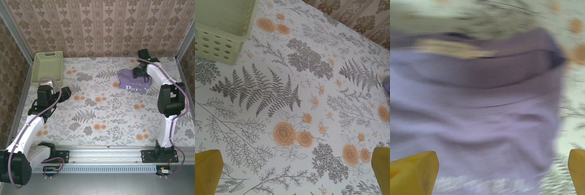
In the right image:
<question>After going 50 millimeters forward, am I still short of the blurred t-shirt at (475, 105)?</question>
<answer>yes</answer>
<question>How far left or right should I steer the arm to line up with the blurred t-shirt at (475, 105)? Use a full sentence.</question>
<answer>Centering the tool tip on the blurred t-shirt at (475, 105) calls for a sideways translation of 3.0 centimeters to the left.</answer>
